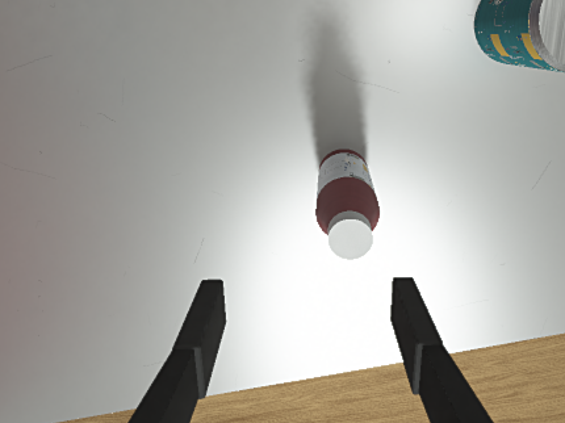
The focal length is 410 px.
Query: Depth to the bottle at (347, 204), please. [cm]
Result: 28.2cm
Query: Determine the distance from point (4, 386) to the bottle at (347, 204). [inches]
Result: 20.5in
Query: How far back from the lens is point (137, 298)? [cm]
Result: 48.3cm
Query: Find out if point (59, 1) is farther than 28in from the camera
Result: nope
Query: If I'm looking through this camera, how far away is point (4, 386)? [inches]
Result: 21.9in
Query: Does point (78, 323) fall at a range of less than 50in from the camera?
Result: yep
